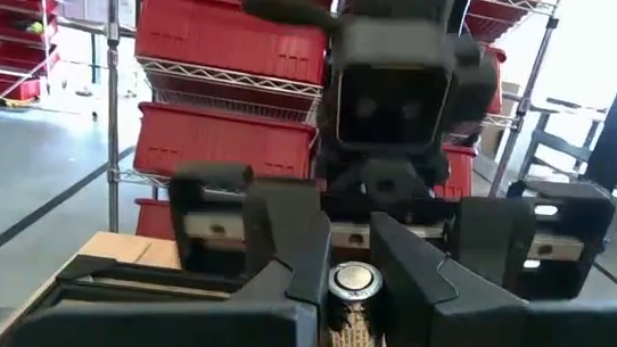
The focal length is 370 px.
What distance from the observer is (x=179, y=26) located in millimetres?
982

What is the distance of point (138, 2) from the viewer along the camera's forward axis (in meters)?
1.006

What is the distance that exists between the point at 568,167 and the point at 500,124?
238.2cm

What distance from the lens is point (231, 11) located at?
3.320 ft

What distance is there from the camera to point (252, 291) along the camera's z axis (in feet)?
0.205

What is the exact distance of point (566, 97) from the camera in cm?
288.3

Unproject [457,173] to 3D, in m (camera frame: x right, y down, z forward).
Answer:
(0.483, 0.000, 1.183)

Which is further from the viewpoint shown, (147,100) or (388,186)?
(147,100)

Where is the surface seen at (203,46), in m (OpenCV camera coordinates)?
(-0.280, -0.340, 0.983)

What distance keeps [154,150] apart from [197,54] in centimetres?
32.2

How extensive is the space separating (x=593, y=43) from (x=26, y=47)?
514.2 centimetres

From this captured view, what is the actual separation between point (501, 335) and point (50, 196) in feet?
8.902

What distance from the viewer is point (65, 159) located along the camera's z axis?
2817 mm

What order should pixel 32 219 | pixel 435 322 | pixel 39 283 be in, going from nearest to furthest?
pixel 435 322, pixel 39 283, pixel 32 219

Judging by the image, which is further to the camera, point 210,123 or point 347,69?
point 210,123

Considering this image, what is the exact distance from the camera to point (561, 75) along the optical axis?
2.864 metres

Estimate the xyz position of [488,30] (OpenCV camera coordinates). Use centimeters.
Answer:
(54.2, -43.1, 107.9)

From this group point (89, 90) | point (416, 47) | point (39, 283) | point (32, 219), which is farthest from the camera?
point (89, 90)

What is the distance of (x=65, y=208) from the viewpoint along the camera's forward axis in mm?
2138

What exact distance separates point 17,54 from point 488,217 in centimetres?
476.4

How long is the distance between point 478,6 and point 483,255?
1025 mm

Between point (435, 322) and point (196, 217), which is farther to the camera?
point (196, 217)

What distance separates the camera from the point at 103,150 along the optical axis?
122.27 inches
